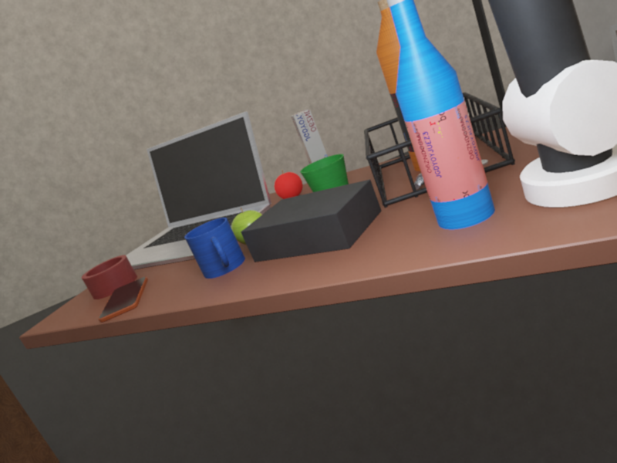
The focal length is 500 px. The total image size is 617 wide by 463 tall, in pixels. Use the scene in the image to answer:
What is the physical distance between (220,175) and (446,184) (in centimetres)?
68.6

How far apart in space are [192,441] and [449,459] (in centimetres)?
91.6

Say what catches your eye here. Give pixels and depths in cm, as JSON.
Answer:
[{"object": "phone", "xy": [123, 299], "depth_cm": 89.1}, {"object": "cup", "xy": [326, 174], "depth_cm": 95.2}, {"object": "mug", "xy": [215, 248], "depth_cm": 79.3}, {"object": "bottle", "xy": [439, 126], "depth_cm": 60.3}]

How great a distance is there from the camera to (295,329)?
2218mm

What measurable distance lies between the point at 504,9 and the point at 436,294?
5.271ft

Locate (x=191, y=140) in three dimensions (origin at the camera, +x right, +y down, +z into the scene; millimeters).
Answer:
(-284, -220, 1217)

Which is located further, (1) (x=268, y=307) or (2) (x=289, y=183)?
(2) (x=289, y=183)

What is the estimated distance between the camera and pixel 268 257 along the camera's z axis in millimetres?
814

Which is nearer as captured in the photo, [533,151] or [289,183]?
[533,151]

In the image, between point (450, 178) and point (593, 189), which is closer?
point (593, 189)

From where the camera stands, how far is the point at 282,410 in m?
1.720

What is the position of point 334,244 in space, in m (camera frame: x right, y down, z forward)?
(0.038, 0.019, 0.738)

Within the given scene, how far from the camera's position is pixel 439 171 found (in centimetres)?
62.6

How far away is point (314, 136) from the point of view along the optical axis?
105.6 cm

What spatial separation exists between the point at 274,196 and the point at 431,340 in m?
0.876

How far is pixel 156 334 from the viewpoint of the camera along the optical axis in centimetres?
278.0

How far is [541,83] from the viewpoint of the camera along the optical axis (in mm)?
561

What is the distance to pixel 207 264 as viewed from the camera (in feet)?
2.727
